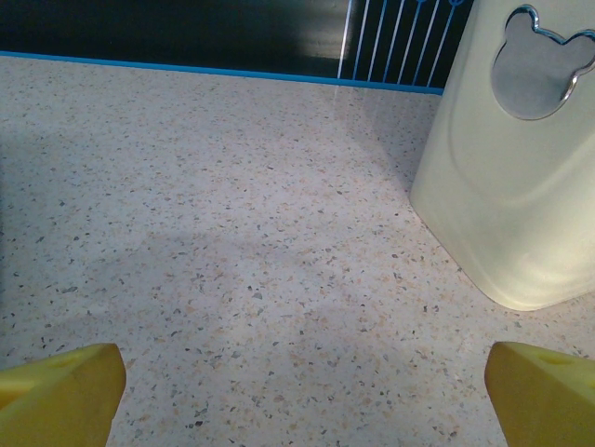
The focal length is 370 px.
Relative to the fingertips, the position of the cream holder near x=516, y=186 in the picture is higher.
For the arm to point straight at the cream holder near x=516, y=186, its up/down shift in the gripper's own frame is 1 cm up.
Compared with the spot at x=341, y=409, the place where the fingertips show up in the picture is higher.
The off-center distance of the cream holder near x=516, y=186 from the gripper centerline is 10 cm to the right.
